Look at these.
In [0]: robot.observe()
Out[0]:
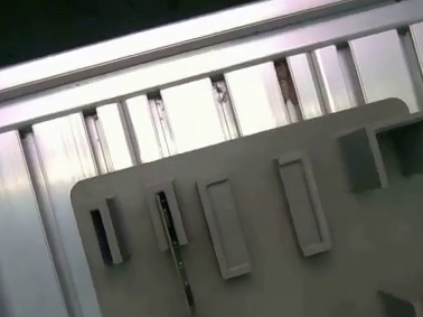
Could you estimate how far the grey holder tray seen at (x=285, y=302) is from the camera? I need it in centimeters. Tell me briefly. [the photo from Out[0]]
25.6 cm from the camera.
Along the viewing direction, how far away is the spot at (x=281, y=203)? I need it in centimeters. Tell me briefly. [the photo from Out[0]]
26.0 cm from the camera.
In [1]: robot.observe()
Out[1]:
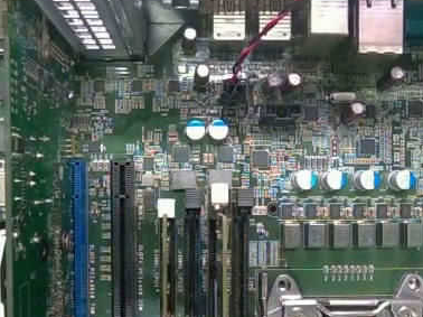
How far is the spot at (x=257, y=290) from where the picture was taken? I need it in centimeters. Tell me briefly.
Estimated at 18.6 cm.
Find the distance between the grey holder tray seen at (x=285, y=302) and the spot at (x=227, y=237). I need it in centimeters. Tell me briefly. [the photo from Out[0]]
About 5.4 cm.
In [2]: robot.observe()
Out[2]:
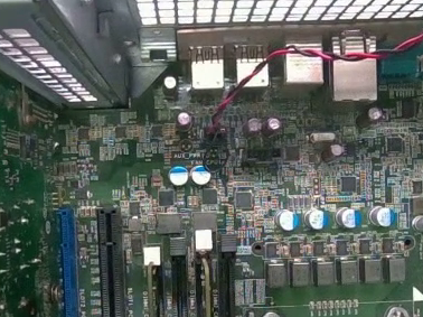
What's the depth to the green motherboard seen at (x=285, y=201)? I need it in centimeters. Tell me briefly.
About 19.3 cm.
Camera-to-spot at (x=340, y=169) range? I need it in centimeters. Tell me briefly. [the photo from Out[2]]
Somewhere near 19.6 cm.
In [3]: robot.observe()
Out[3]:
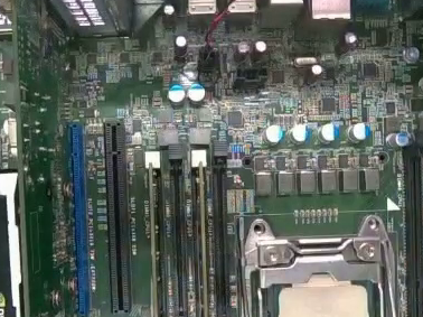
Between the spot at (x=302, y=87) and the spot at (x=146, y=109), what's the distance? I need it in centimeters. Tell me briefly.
Just about 7.7 cm.
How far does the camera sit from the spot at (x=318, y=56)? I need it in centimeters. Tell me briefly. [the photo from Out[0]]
27.8 cm or so.
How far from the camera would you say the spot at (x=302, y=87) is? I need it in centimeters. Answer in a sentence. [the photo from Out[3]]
Its depth is about 22.1 cm.
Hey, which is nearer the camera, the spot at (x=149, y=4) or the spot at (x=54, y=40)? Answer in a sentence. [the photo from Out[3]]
It looks like the spot at (x=54, y=40) is nearer.
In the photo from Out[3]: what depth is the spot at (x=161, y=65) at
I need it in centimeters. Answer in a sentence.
The spot at (x=161, y=65) sits about 21.8 cm away.
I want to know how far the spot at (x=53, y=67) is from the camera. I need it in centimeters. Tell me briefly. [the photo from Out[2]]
About 12.8 cm.
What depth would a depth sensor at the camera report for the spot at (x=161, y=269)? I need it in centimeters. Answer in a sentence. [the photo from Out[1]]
It's 16.0 cm away.
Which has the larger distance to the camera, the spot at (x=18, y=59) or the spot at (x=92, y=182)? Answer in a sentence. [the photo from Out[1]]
It would be the spot at (x=92, y=182).
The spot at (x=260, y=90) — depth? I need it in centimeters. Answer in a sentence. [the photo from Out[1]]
I'd estimate 19.1 cm.
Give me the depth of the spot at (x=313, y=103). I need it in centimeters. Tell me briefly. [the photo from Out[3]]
22.1 cm.
